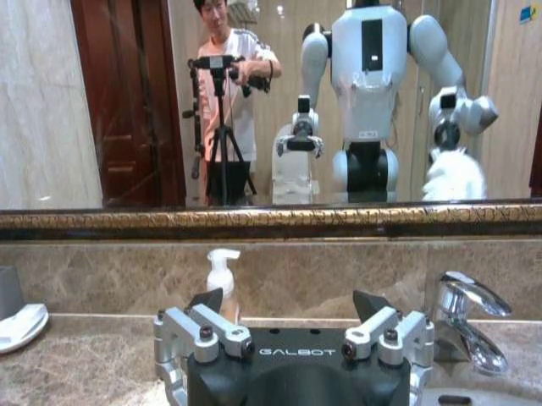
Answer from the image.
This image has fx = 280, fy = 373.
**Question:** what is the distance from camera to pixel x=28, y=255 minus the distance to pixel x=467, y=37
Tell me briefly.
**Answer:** I'd say -54.7 in.

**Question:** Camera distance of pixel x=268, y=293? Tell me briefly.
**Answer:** Looks like 21.5 in.

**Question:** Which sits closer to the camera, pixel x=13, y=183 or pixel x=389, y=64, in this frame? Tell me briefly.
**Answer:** Going with pixel x=13, y=183.

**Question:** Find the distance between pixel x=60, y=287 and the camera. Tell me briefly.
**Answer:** Depth: 22.4 in.

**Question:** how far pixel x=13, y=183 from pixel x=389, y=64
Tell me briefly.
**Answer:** My estimate is 46.7 in.

